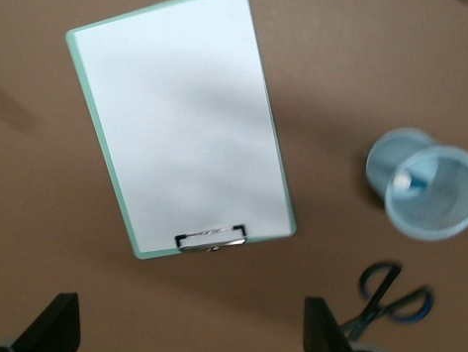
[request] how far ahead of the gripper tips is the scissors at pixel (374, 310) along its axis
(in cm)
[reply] 31.9 centimetres
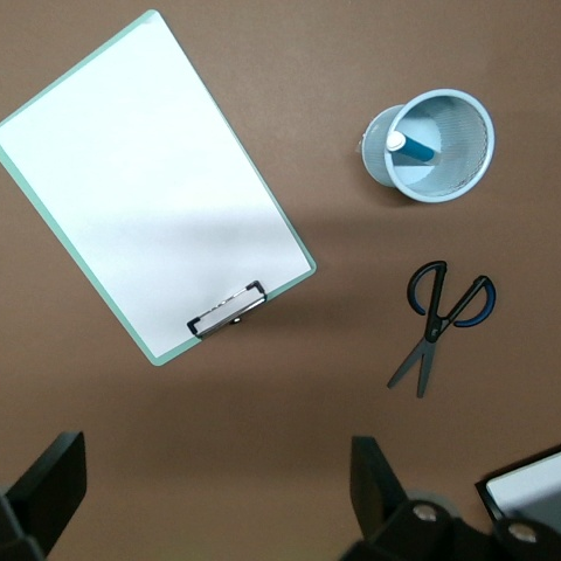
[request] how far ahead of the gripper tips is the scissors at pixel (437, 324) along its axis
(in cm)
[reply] 33.9 centimetres
